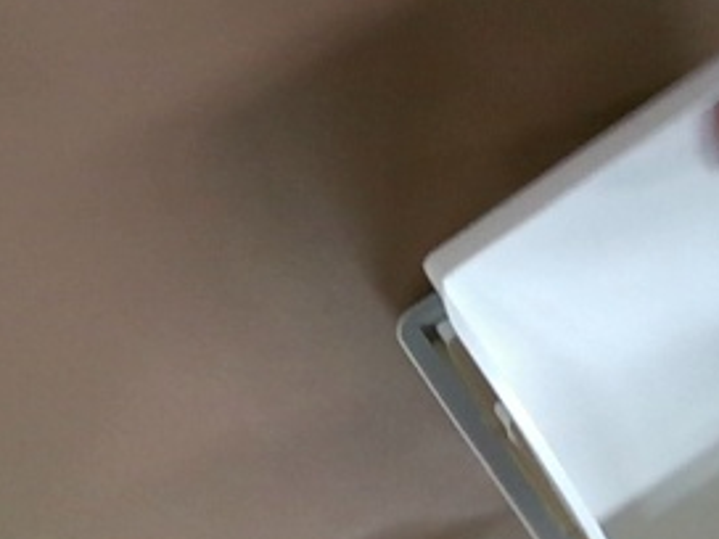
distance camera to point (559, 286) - 35.9 cm
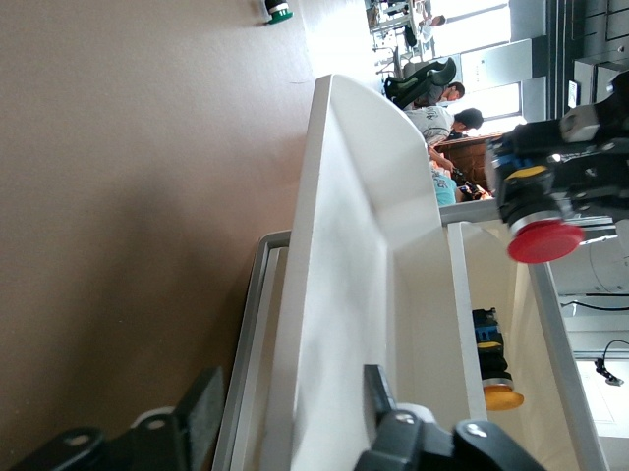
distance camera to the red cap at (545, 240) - 25.7 cm
